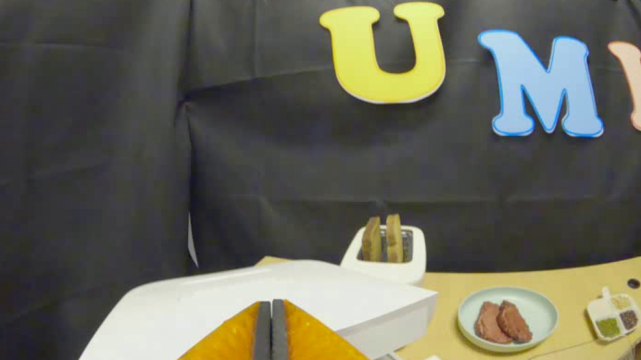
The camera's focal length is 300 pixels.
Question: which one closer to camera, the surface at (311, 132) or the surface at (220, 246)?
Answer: the surface at (311, 132)

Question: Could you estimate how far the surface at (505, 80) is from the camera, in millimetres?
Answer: around 585 mm

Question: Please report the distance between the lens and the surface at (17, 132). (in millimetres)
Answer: around 414 mm

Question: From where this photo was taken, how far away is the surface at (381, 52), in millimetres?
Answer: around 707 mm

